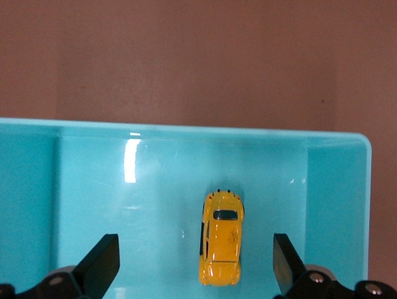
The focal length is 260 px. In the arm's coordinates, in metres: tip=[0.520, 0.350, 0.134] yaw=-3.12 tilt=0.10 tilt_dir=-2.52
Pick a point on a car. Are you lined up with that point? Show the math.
Car: pixel (222, 236)
Spot straight below the gripper: (194, 191)
Gap right in the picture ≈ 0.025 m
Gap up in the picture ≈ -0.035 m
Picture right, in the arm's axes = (cos(yaw), sin(yaw)) = (cos(-3.12), sin(-3.12)) = (-1.000, -0.022)
Picture up, in the arm's axes = (-sin(yaw), cos(yaw)) = (0.022, -1.000)
Move = gap right × picture right + gap up × picture up = 0.025 × (-1.000, -0.022) + (-0.035) × (0.022, -1.000) = (-0.026, 0.034) m
Target = tip + move = (0.520, 0.350) + (-0.026, 0.034) = (0.494, 0.384) m
Length of the move = √((-0.026)² + 0.034²) = 0.043 m
Lined up (within 0.02 m)? 0.043 ≥ 0.02, so no
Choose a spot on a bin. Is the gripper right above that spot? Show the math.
Bin: pixel (90, 177)
Spot straight below the gripper: (194, 191)
Gap right in the picture ≈ -0.113 m
Gap up in the picture ≈ 0.020 m
Picture right, in the arm's axes = (cos(yaw), sin(yaw)) = (cos(-3.12), sin(-3.12)) = (-1.000, -0.022)
Picture up, in the arm's axes = (-sin(yaw), cos(yaw)) = (0.022, -1.000)
Move = gap right × picture right + gap up × picture up = -0.113 × (-1.000, -0.022) + 0.020 × (0.022, -1.000) = (0.113, -0.018) m
Target = tip + move = (0.520, 0.350) + (0.113, -0.018) = (0.633, 0.332) m
Length of the move = √(0.113² + (-0.018)²) = 0.114 m
Lined up (within 0.02 m)? 0.114 ≥ 0.02, so no
